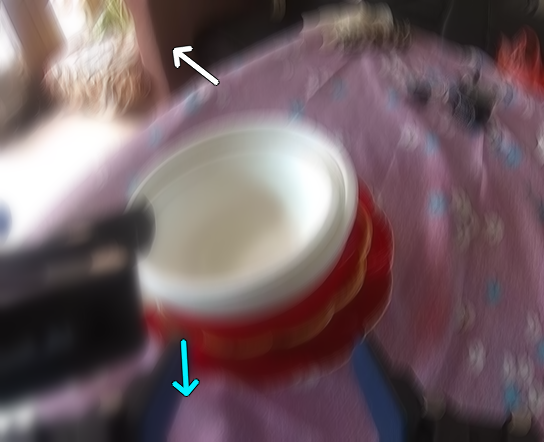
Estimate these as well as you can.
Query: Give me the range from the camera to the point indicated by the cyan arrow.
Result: 20.5 cm
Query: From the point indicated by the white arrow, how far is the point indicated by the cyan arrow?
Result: 142.7 cm
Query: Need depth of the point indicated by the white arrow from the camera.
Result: 123.9 cm
